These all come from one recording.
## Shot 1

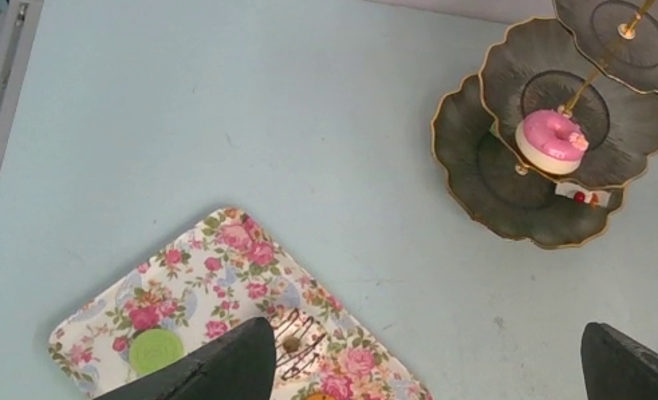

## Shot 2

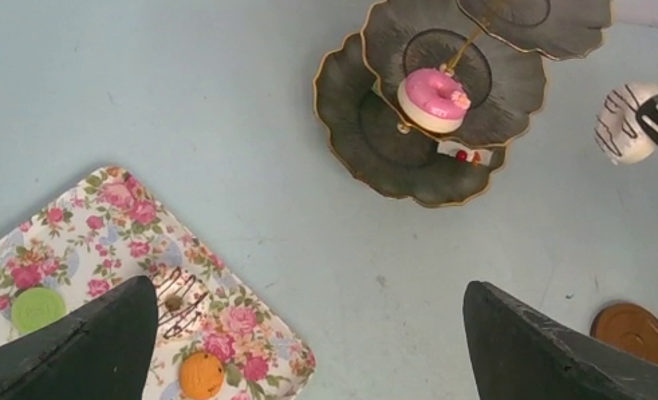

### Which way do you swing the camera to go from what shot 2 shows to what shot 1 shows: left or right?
left

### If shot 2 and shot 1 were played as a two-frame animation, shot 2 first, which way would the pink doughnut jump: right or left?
right

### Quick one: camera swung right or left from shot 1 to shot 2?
right

